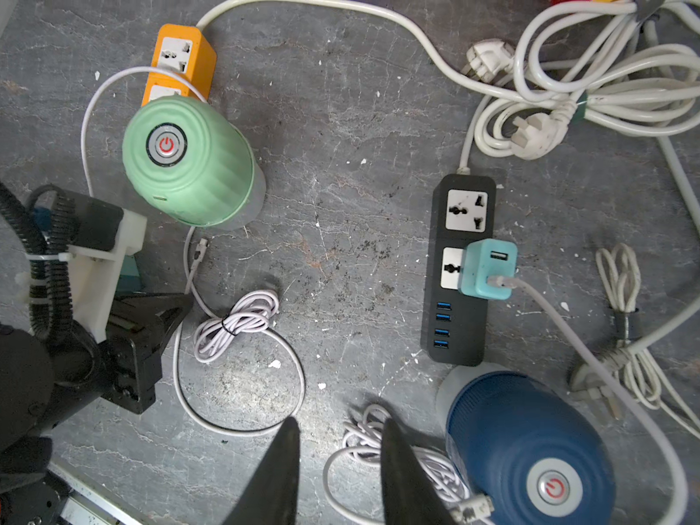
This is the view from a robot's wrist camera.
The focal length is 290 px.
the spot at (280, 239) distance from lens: 0.307 m
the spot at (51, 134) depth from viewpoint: 0.336 m
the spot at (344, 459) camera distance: 0.288 m
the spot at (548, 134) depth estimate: 0.247 m
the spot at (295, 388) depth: 0.295 m
